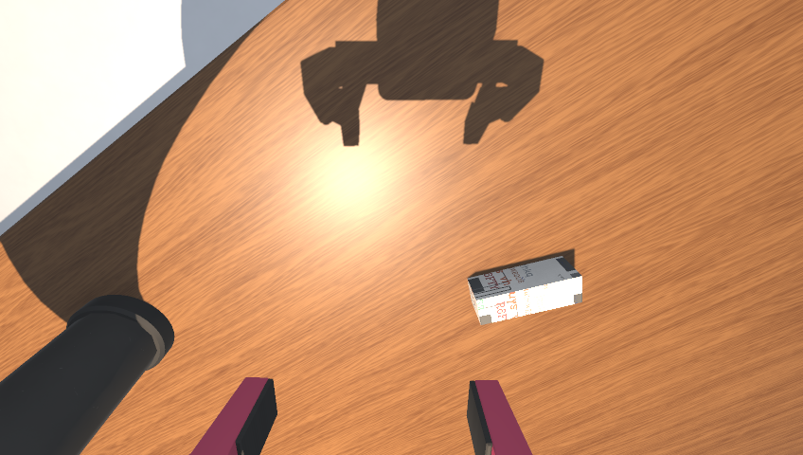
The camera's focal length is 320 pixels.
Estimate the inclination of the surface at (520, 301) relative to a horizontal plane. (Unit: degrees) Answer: 0
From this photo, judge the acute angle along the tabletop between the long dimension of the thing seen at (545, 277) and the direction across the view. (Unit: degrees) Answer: 14
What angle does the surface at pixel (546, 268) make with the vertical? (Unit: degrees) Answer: 0
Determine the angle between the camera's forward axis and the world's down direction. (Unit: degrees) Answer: 26
